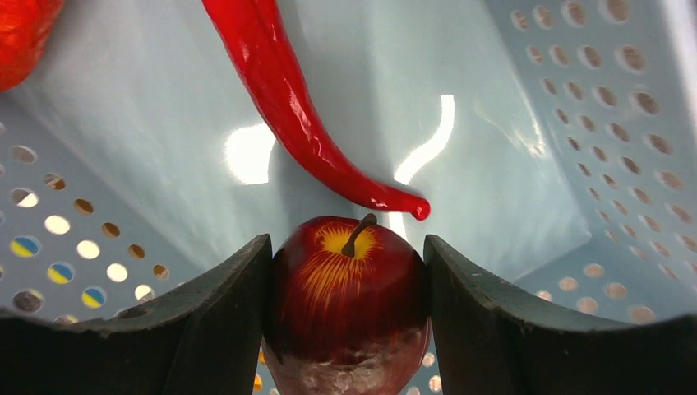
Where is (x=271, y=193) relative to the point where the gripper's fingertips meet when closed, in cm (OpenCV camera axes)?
(-4.0, -2.1, 3.2)

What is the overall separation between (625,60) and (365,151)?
10.3 cm

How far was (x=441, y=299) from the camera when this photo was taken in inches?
4.62

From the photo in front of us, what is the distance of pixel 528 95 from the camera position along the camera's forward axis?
6.45 inches

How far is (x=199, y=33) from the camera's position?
14.8cm

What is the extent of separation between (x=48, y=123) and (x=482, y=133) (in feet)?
0.66

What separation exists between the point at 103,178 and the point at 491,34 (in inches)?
7.54

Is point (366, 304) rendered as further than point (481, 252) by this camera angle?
No

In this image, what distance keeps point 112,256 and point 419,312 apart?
0.13 m

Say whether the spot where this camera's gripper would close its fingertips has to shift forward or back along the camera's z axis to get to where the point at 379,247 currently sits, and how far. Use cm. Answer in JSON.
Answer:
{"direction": "back", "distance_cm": 2.1}

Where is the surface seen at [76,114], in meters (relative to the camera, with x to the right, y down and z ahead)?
(-0.125, -0.038, 0.159)

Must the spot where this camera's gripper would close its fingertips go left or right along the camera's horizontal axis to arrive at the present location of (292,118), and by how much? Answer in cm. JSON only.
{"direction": "left", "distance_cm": 2.2}

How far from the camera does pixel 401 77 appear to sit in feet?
0.52

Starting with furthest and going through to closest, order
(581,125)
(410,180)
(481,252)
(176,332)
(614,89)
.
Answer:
(481,252) > (410,180) > (581,125) > (614,89) > (176,332)

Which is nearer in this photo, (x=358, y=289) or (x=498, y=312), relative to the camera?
(x=498, y=312)

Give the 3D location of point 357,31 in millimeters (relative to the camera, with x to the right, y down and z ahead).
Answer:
(1, -71, 150)

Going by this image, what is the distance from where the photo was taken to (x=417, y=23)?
150 millimetres

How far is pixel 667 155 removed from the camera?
10.9cm

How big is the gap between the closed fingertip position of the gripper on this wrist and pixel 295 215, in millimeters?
48

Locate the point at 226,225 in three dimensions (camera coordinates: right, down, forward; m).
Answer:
(-0.067, 0.014, 0.187)

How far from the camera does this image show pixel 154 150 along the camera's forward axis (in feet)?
0.55

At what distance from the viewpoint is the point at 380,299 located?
0.11 meters

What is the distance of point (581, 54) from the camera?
0.375ft

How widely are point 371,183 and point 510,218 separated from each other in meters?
0.08

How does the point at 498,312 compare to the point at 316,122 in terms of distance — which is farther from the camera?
the point at 316,122

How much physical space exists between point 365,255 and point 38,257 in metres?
0.12

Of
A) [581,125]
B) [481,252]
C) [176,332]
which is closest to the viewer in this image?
[176,332]
